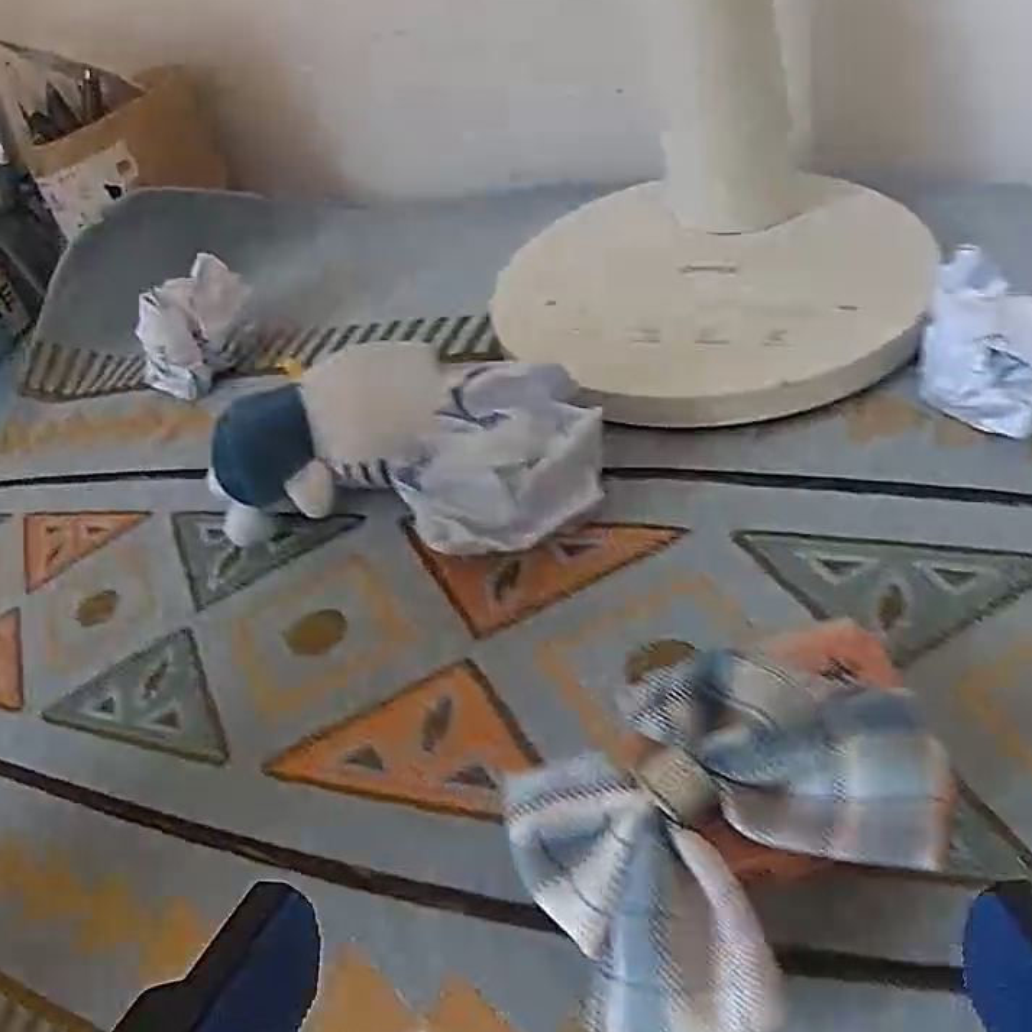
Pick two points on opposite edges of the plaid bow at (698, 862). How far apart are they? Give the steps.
Physical size: about 7.4 cm
Opposite edges: (581, 948), (913, 707)
Size in the image = sqrt((913 - 581)^2 + (948 - 707)^2) = 410 px
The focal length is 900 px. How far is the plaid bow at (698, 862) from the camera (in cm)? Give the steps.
Depth = focal length * physical size / size in the image = 900 * 7.4 / 410 = 16.2 cm
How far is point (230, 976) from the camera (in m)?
0.084
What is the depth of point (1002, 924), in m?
0.097
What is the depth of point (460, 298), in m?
0.334
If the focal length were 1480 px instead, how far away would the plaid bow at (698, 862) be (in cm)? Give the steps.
Depth = focal length * physical size / size in the image = 1480 * 7.4 / 410 = 26.7 cm
